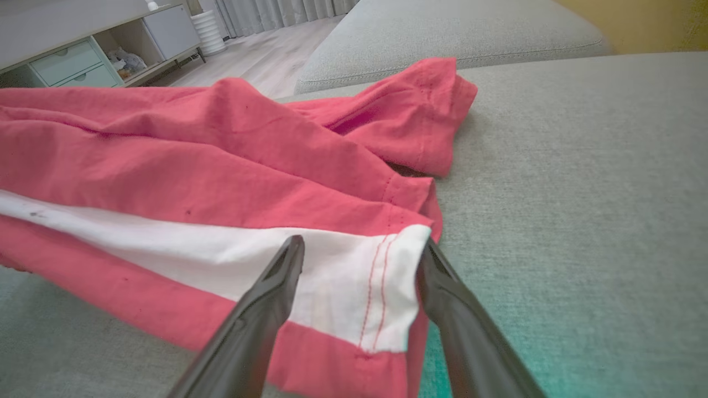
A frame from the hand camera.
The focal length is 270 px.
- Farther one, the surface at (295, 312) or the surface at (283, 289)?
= surface at (295, 312)
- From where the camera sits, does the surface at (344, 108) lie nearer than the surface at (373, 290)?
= No.
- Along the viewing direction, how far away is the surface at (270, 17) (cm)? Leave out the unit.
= 310.8
